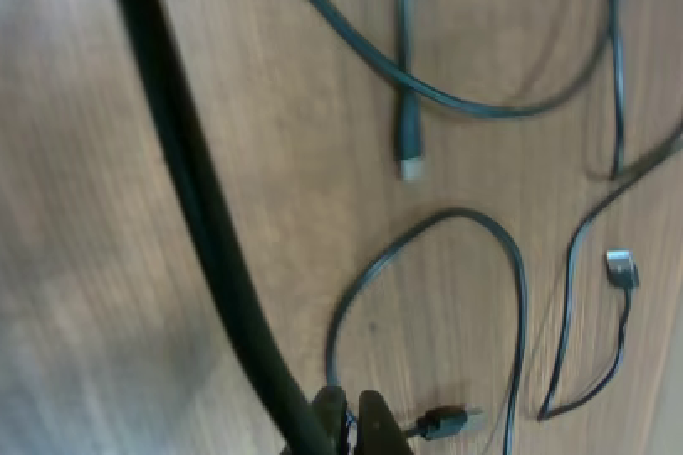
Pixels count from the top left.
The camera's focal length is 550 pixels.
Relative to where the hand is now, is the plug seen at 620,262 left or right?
right
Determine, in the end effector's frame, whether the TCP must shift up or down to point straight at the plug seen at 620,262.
down
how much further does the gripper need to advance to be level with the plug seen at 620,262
approx. 201 millimetres
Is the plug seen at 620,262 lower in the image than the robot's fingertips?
no
